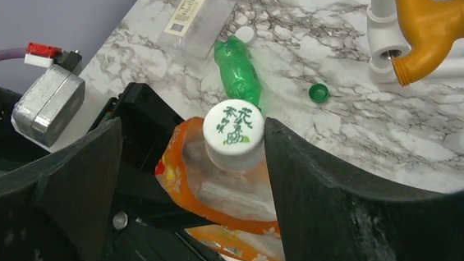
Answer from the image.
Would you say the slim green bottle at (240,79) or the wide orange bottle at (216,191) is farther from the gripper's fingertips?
the slim green bottle
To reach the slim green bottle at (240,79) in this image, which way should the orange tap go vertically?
down
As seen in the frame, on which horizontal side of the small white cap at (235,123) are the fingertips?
left
